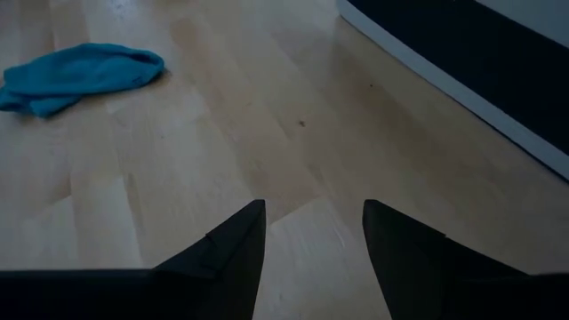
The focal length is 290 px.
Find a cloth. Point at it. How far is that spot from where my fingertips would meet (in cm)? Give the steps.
Where the fingertips would meet: at (313, 210), depth ≈ 10.9 cm
Cloth: at (93, 68), depth ≈ 28.7 cm
Forward = object depth − fingertip depth = 28.7 − 10.9 = 17.8 cm
Right of the fingertips ≈ -20.3 cm
Down from the fingertips ≈ -11.2 cm
Straight-line distance = √(forward² + right² + down²) = √(17.8² + (-20.3)² + (-11.2)²) = 29.2 cm
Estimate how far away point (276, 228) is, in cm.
19.4
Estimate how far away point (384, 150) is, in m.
0.212
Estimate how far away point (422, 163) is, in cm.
20.1
